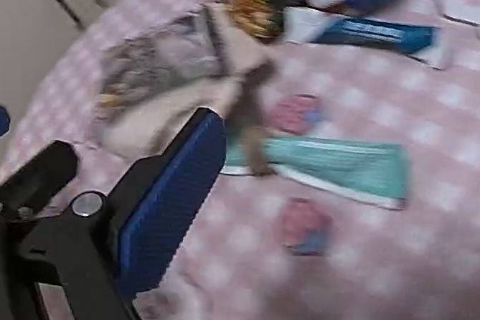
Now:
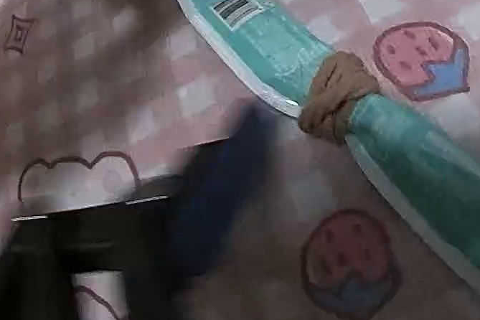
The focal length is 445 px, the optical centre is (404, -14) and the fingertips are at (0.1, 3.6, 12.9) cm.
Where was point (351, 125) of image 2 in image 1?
[272, 159]
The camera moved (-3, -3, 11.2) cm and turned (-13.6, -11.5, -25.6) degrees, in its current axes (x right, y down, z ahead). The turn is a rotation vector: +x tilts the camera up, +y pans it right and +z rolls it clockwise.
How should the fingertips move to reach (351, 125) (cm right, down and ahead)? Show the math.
Match in image 1: (272, 159)
Lens distortion: noticeable, but triangulation still works here
Without the rotation = (272, 159) rotated by (13.6, 11.5, 25.6) degrees = (333, -4)
Disparity in y = -4 - 125 = -129 px
Pixels from centre = -4 - (-14) = 10 px
Depth = (focal length * move down - pixels from centre * move ahead) / disparity = (445 * (-3) - 10 * 11.2) / (-129) = (-1335 - 112) / (-129) = -1447 / (-129) = 11.2 cm
Right of the camera = (x - centre x) * depth / focal length = (351 - 404) * 11.2 / 445 = -1.3 cm
Down from the camera = (y - centre y) * depth / focal length = (125 - (-14)) * 11.2 / 445 = 3.5 cm
From the fingertips = (right, down, depth) - fingertips = (-1.3, 3.5, 11.2) - (0.1, 3.6, 12.9) = (-1.4, -0.1, -1.7) cm
Would the fingertips close on that exact spot? yes
